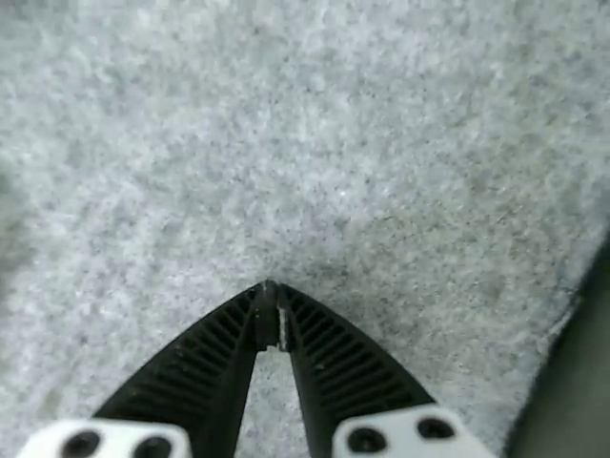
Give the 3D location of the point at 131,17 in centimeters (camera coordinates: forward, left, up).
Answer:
(10.2, 3.8, 4.8)

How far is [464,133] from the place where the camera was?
11.3 cm

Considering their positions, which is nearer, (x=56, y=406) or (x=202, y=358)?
(x=202, y=358)

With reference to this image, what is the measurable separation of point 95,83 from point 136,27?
17mm

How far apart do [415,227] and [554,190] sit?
0.127 ft

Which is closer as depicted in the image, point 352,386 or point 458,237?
point 352,386

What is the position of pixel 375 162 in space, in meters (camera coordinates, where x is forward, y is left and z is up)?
(0.114, -0.021, 0.016)

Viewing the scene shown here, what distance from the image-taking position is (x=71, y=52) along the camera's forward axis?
104 mm

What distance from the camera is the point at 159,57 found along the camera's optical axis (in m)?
0.105

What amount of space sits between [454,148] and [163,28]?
78 mm

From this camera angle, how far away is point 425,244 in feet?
0.395

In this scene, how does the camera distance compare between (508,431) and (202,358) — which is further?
(508,431)

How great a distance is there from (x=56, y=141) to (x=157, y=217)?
0.030 m

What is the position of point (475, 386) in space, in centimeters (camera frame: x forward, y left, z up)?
(13.3, -5.5, -5.0)

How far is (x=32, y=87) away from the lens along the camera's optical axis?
4.14 inches

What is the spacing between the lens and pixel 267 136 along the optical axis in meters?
0.111

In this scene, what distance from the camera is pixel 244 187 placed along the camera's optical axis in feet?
0.373

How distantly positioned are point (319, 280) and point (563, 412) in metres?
0.090

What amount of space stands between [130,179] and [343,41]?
2.51 inches

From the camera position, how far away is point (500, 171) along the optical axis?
0.381ft

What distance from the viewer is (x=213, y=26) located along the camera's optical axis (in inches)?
4.08
